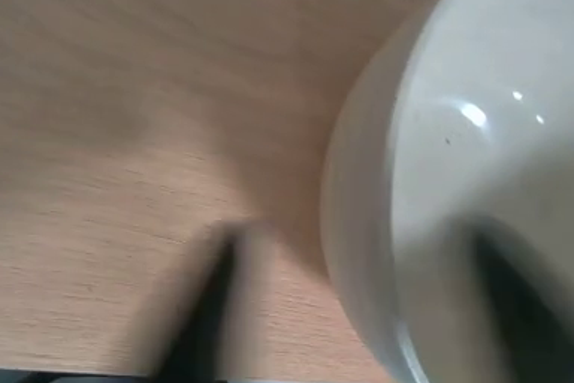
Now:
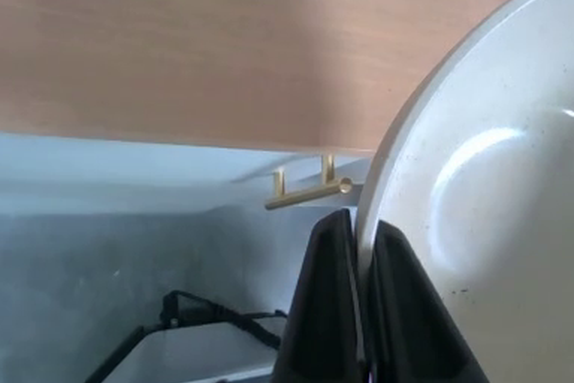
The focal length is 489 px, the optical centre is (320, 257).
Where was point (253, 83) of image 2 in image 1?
[150, 330]
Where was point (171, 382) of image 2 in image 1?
out of view
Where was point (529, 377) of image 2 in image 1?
out of view
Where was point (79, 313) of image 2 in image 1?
out of view
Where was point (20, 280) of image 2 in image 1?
out of view
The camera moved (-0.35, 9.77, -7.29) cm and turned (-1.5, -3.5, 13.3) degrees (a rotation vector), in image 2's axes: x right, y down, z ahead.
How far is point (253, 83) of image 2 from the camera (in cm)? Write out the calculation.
In image 1: (150, 330)
Lens distortion: small
Corrected for the turn = (150, 330) rotated by (1.5, 3.5, -13.3) degrees = (202, 349)
Parallax in y = 349 - 83 = 266 px
Pixels from centre = 349 - 257 = 92 px
Depth = (focal length * move down - pixels from centre * move ahead) / parallax = (489 * 9.77 - 92 * (-7.29)) / 266 = (4777.53 - (-670.68)) / 266 = 5448.21 / 266 = 20.5 cm
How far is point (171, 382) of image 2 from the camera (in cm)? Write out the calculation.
In image 1: out of view, so can't triangulate
Estimated depth ≈ 73.8 cm
